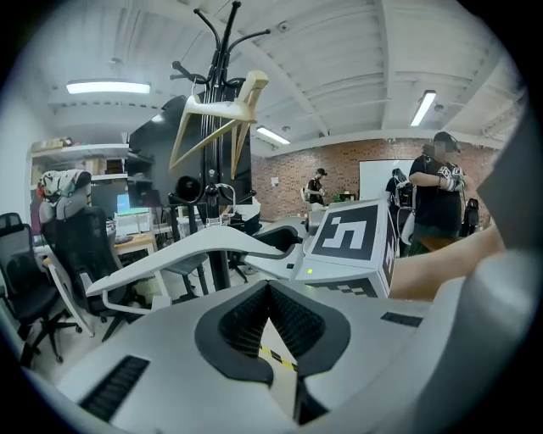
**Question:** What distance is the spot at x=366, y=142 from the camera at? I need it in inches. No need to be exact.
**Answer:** I'd say 99 in.

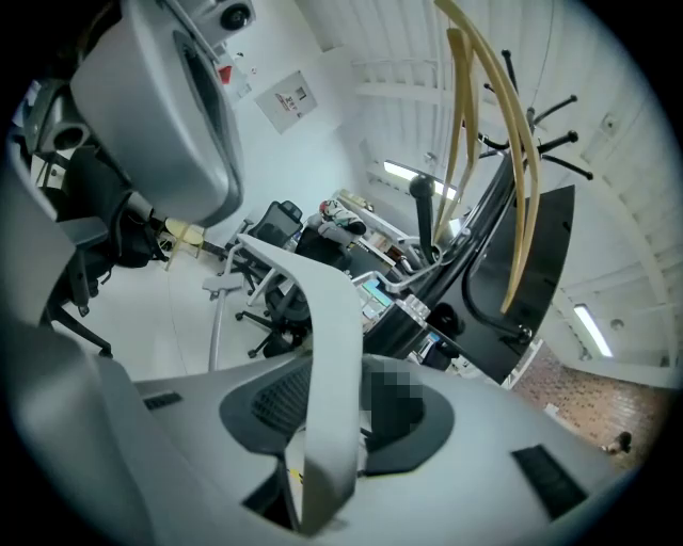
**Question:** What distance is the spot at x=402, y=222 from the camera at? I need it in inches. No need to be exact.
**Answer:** I'd say 119 in.

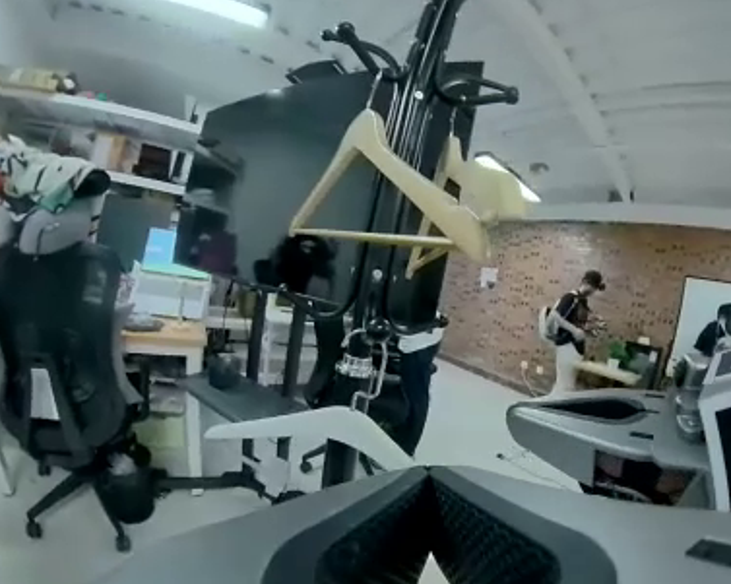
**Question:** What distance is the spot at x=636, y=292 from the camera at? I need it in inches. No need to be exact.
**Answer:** I'd say 94 in.

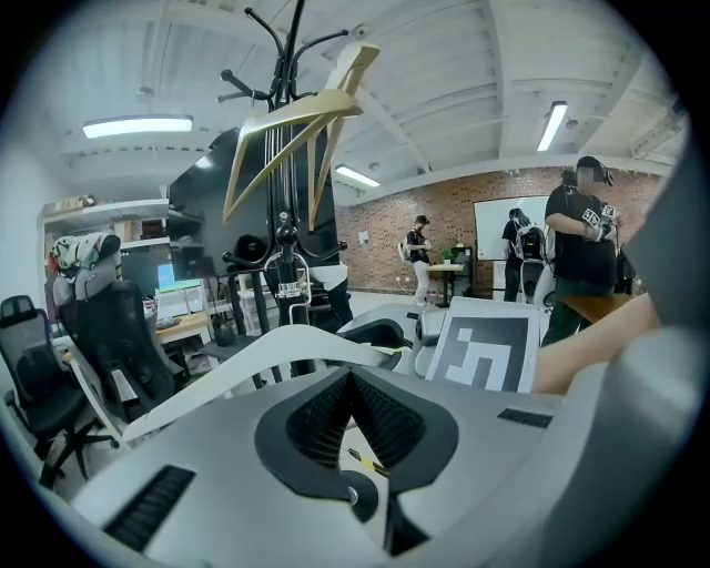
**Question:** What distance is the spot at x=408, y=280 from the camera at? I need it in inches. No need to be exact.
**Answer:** I'd say 144 in.

